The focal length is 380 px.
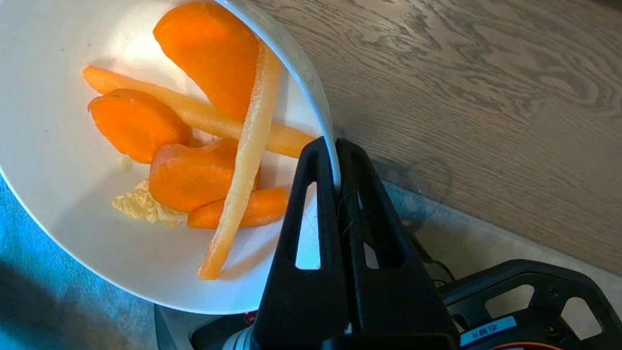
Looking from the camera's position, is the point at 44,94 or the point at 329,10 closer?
the point at 44,94

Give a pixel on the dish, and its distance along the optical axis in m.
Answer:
(40, 127), 0.136 m

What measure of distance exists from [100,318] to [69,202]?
40.37 inches

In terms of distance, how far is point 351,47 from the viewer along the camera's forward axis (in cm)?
68.2

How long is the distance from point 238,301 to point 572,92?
0.742 m

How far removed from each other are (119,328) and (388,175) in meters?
0.803

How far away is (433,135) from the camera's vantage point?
72.6cm

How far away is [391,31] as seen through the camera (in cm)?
66.5

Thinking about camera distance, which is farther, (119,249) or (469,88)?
(469,88)

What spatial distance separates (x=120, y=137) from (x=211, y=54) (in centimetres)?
5.3

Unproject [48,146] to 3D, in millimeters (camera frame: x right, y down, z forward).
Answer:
(-98, -11, 139)

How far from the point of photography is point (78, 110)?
142 mm

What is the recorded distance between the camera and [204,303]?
0.152 meters

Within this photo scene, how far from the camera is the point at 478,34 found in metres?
0.652

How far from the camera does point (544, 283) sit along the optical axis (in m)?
0.300

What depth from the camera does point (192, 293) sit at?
6.06 inches

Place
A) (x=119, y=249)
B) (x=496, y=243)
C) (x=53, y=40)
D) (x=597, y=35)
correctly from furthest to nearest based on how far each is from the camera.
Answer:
1. (x=496, y=243)
2. (x=597, y=35)
3. (x=119, y=249)
4. (x=53, y=40)

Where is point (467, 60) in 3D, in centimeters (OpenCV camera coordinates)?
(27.6, -20.2, 66.9)
